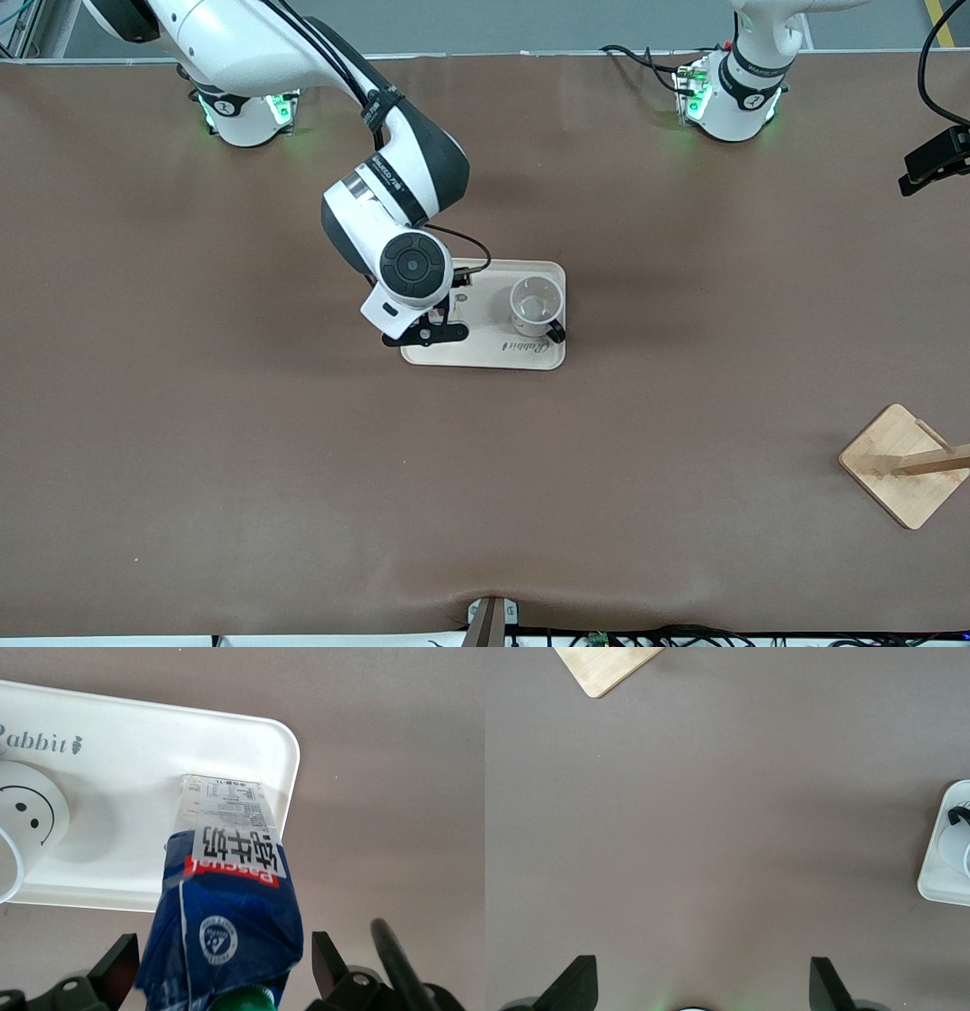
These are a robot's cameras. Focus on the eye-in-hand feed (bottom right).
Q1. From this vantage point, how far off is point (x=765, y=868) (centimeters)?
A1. Approx. 65.6 centimeters

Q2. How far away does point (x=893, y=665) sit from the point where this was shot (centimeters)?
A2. Approx. 57.6 centimeters

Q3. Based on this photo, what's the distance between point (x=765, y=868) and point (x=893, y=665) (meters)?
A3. Approx. 0.391 meters

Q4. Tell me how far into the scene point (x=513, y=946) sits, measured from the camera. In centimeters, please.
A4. Approx. 70.1 centimeters

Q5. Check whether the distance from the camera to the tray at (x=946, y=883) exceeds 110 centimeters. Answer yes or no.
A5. No

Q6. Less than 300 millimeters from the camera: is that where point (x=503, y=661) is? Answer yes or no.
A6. No

